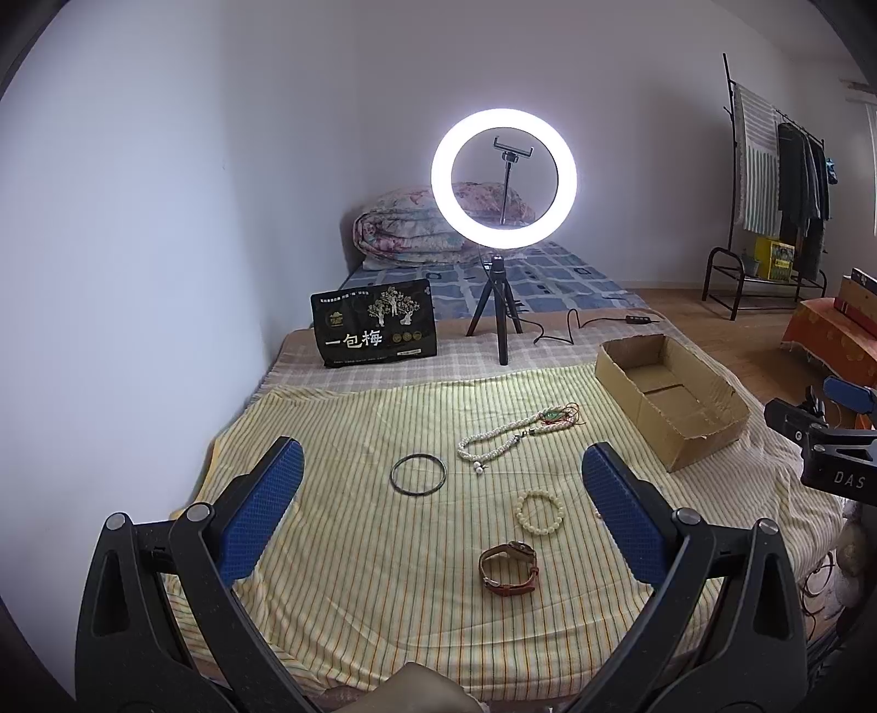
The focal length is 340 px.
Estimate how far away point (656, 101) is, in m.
1.322
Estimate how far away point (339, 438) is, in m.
0.468
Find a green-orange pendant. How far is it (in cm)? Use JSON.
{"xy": [559, 416], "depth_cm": 48.3}
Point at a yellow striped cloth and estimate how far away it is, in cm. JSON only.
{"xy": [340, 576], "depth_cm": 28.0}
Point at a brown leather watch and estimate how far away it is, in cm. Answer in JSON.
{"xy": [508, 568], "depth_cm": 28.6}
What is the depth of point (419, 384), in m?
0.584
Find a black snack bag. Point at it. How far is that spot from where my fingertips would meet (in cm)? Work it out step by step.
Where the fingertips would meet: pixel (439, 434), depth ~ 13.1 cm
Black snack bag: pixel (376, 324), depth ~ 64.6 cm
Ahead = object depth - fingertip depth = 64.6 - 13.1 = 51.5 cm
Right of the fingertips ~ -12.2 cm
Down from the fingertips ~ -7.7 cm
Distance = sqrt(ahead**2 + right**2 + down**2) = sqrt(51.5**2 + (-12.2)**2 + (-7.7)**2) = 53.5 cm
